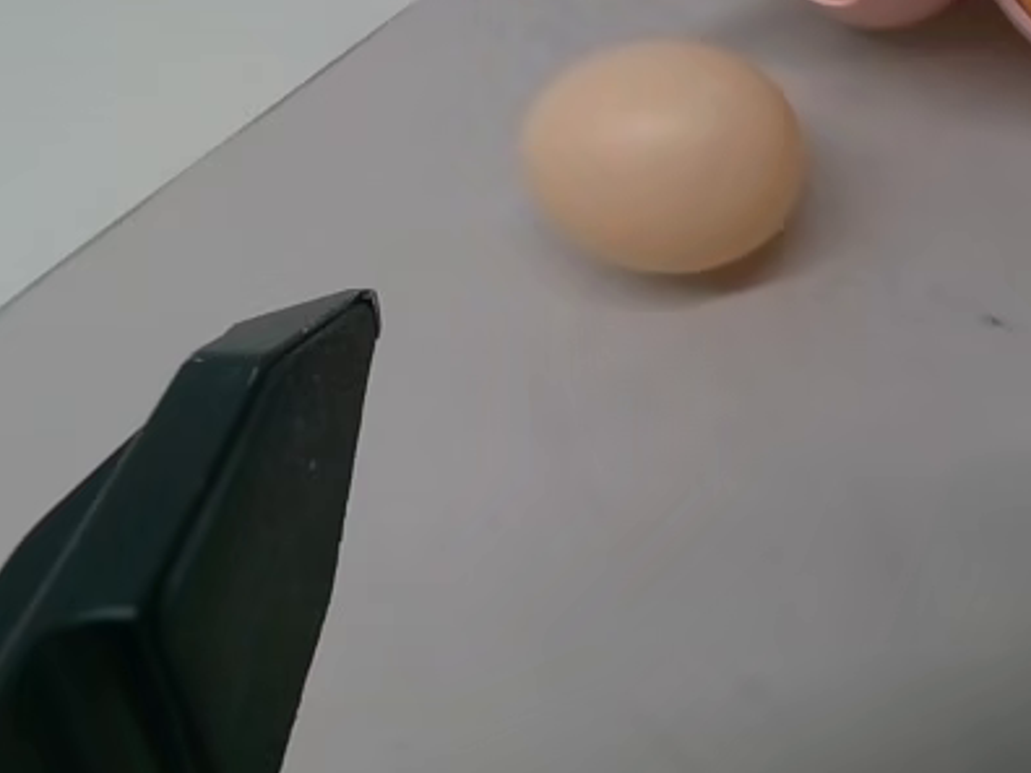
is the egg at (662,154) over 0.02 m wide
Yes

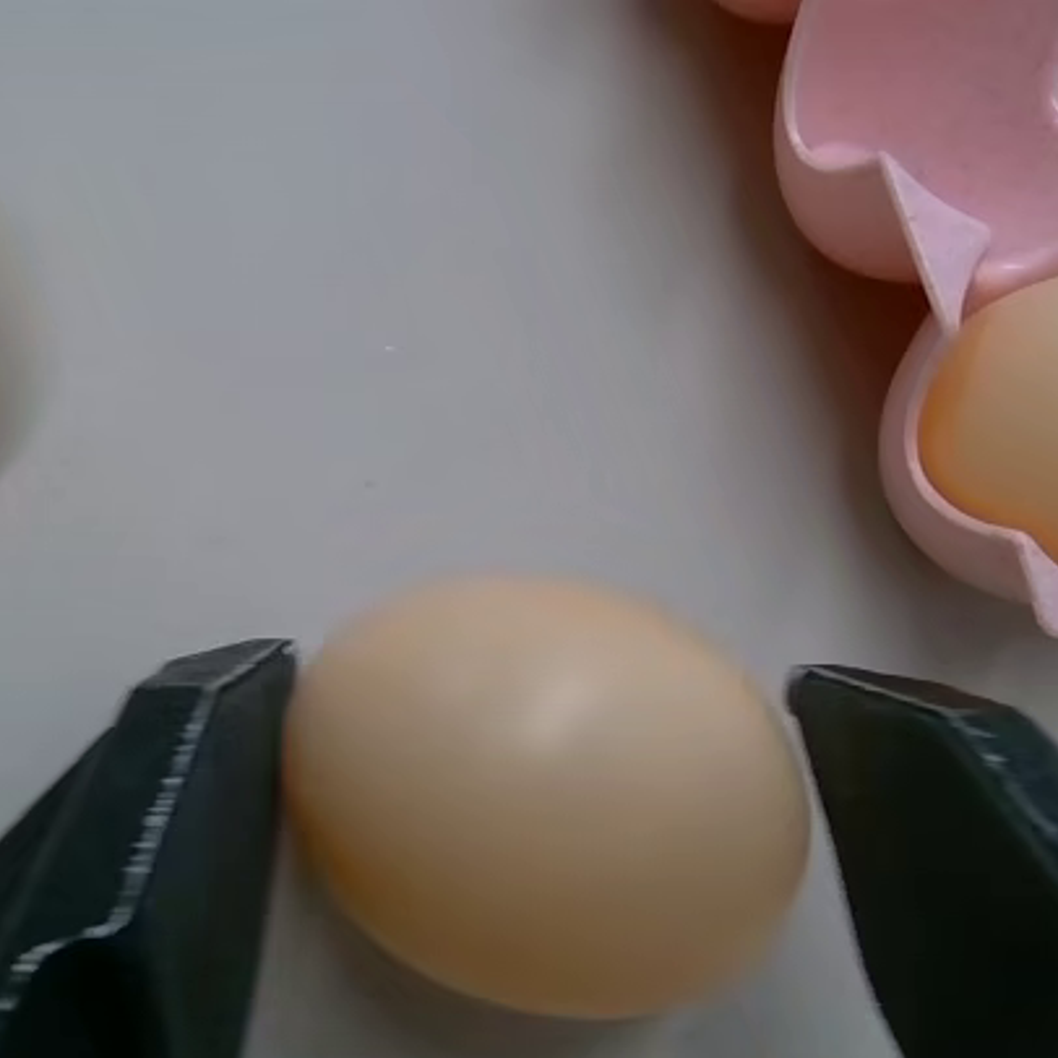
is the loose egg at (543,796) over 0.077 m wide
No

